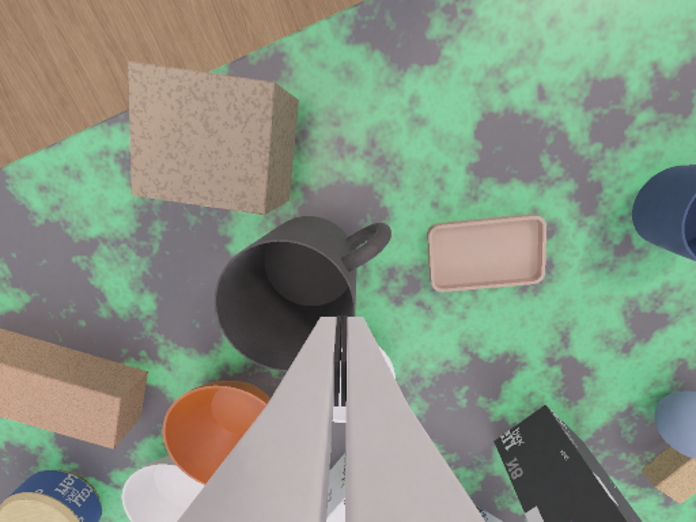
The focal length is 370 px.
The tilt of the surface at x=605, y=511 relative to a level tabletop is 90°.
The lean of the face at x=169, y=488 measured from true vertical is 90°.
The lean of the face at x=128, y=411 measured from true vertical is 0°.
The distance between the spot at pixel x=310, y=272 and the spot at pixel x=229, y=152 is 122 millimeters.
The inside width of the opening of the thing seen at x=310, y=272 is 80 millimeters.
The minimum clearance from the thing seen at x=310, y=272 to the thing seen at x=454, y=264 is 41 millimeters.
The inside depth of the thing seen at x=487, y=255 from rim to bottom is 8 millimeters.
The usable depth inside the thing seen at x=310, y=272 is 92 millimeters.
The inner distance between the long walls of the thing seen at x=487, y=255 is 49 millimeters.
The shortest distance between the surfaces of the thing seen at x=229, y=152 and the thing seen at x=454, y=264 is 110 millimeters.
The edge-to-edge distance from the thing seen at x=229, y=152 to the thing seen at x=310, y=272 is 12 millimeters.
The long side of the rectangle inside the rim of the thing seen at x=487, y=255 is 81 millimeters.
